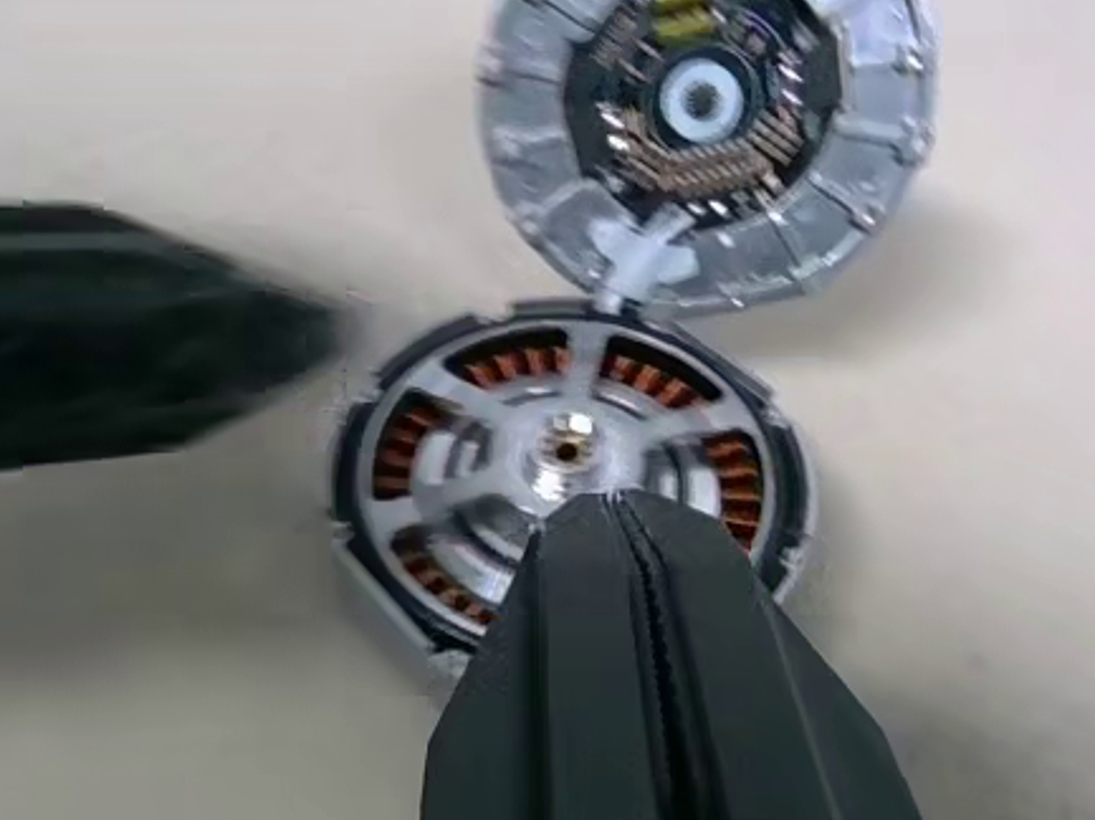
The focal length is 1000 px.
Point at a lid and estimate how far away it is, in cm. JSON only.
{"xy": [706, 59], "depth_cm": 19.6}
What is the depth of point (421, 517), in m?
0.17
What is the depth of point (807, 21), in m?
0.19
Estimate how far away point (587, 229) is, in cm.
20.3
